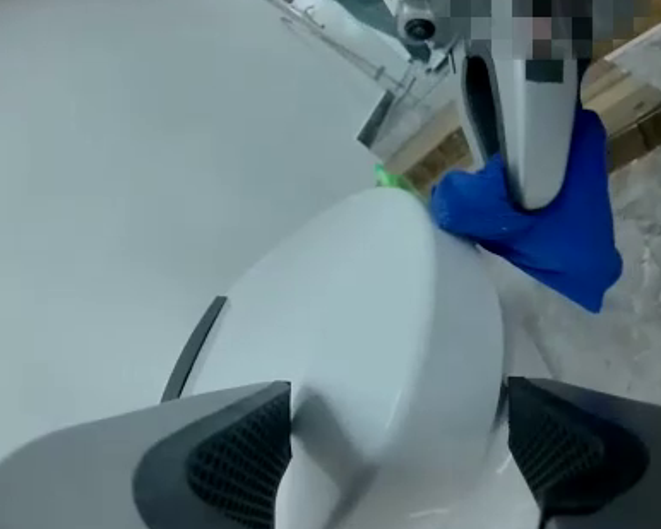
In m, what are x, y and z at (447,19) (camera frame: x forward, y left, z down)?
(0.097, -0.055, -0.135)

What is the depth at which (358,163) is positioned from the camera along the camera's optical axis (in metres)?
1.210

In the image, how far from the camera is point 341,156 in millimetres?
1167

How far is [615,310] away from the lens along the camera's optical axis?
27.0 centimetres

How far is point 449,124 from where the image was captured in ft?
2.612

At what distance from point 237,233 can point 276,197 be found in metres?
0.202

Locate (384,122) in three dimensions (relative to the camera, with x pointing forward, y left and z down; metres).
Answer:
(1.430, -0.295, -0.871)

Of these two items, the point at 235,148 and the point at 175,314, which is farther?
the point at 235,148

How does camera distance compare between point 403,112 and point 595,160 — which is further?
point 403,112

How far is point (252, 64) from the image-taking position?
3.666 ft

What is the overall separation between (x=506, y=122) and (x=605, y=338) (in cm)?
46.1

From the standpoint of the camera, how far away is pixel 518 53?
6.3cm

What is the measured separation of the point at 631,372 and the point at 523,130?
1.476ft

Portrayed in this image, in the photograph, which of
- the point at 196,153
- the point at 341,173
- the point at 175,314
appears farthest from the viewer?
the point at 341,173

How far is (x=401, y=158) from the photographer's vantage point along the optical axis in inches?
42.08

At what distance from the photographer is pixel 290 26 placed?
4.718ft

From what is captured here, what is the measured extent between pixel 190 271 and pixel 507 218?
0.751 metres

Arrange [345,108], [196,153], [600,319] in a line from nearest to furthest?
[600,319] → [196,153] → [345,108]

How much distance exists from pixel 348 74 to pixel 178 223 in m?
1.527

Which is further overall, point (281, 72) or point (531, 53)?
point (281, 72)

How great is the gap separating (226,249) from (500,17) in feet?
2.602

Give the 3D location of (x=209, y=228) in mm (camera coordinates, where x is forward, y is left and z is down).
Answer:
(762, 355, -101)

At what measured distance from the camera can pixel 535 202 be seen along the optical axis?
0.095 meters
